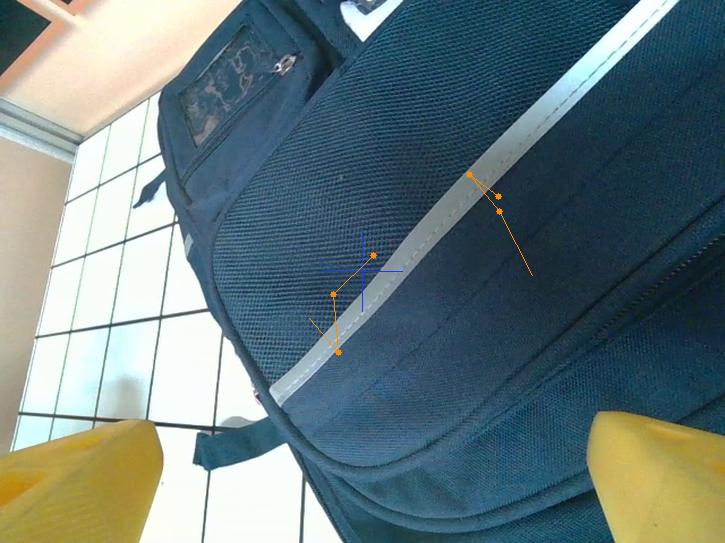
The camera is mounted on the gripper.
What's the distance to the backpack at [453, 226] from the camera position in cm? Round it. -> 15
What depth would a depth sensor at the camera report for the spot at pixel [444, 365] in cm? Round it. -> 15
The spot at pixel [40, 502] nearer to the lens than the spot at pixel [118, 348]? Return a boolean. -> true
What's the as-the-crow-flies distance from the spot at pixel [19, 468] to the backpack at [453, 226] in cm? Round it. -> 13
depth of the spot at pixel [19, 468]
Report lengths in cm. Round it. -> 7
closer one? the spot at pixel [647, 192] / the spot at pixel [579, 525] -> spot at pixel [647, 192]
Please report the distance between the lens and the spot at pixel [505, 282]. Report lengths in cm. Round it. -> 14
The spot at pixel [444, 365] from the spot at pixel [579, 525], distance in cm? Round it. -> 7
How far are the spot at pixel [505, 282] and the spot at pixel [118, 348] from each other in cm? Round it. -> 46
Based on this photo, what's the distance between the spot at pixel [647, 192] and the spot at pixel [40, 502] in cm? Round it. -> 15
